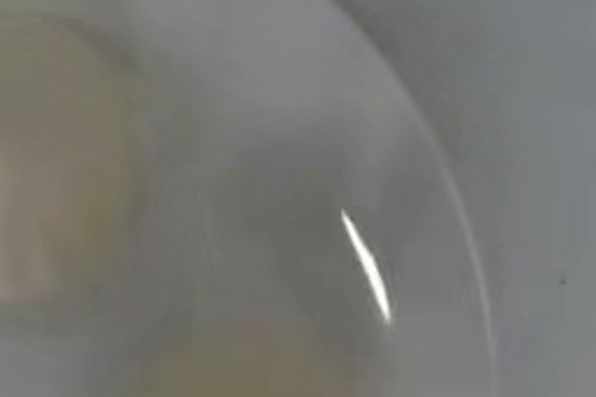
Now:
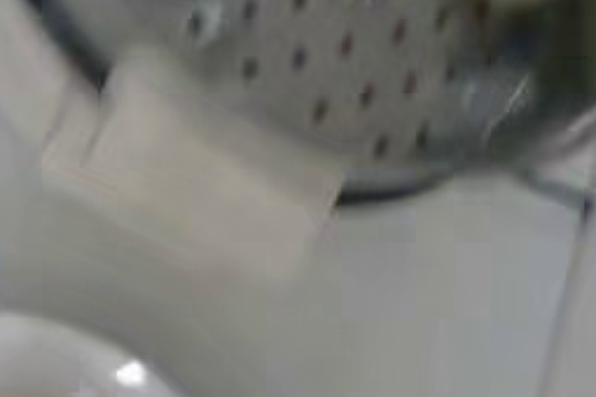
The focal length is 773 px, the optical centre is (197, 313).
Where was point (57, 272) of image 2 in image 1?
out of view
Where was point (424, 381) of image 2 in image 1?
out of view
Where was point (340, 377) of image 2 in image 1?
out of view
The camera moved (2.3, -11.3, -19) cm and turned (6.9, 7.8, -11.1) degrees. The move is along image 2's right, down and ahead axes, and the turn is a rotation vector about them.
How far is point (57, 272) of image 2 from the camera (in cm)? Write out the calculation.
In image 1: out of view, so can't triangulate
Estimated depth: about 42.2 cm
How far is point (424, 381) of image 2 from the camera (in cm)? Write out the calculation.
In image 1: out of view, so can't triangulate
Estimated depth: about 51.6 cm
